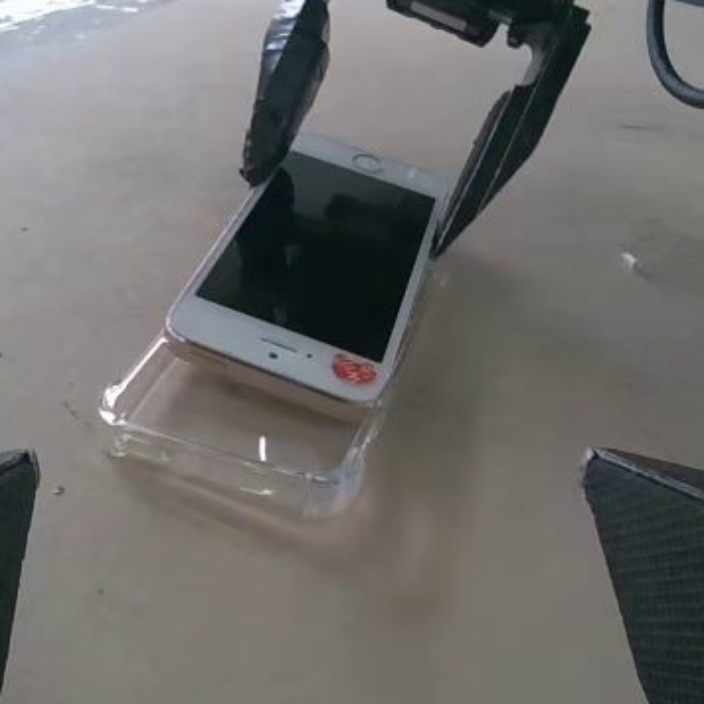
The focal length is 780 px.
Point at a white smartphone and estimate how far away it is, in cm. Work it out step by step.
Pixel: (299, 305)
Endpoints: (221, 235), (414, 306)
Size in pixels = sqrt((414 - 221)**2 + (306 - 235)**2) = 206 px
Physical size ~ 5.6 cm
Distance = focal length * physical size / size in pixels = 780 * 5.6 / 206 = 21.2 cm
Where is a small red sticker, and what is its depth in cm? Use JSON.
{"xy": [354, 370], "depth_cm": 18.8}
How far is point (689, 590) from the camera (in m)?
0.08
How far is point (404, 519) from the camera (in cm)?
16.3
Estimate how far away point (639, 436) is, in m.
0.19
